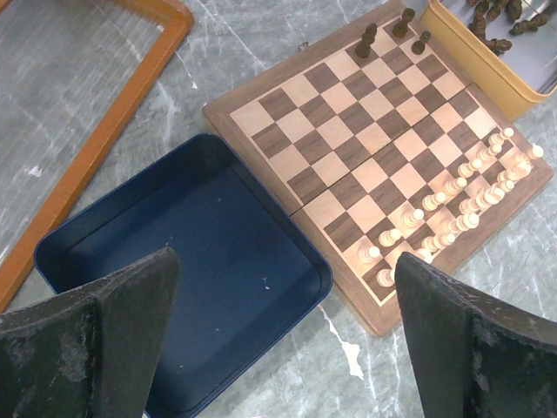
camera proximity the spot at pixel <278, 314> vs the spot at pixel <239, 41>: spot at pixel <278, 314>
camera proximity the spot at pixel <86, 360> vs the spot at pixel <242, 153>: spot at pixel <86, 360>
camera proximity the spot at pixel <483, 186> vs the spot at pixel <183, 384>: spot at pixel <183, 384>
